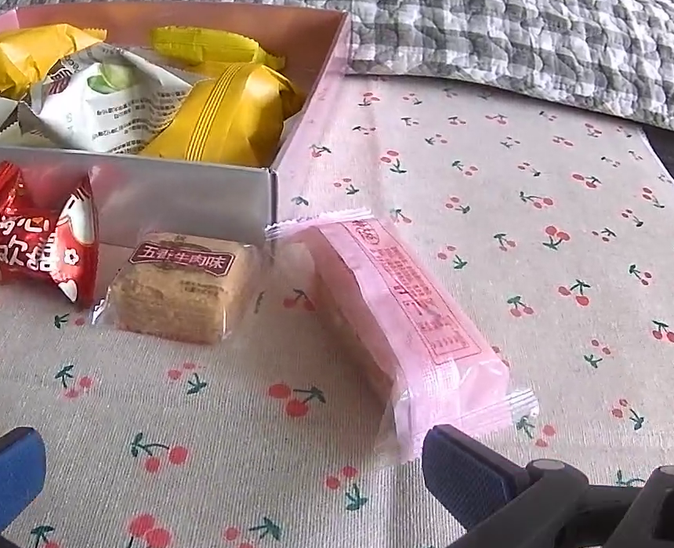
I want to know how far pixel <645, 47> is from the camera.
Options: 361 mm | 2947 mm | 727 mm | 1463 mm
361 mm
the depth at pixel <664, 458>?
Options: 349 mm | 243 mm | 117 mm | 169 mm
169 mm
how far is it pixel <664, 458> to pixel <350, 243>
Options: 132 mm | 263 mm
132 mm
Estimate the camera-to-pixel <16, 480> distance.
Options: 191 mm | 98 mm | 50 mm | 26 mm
98 mm
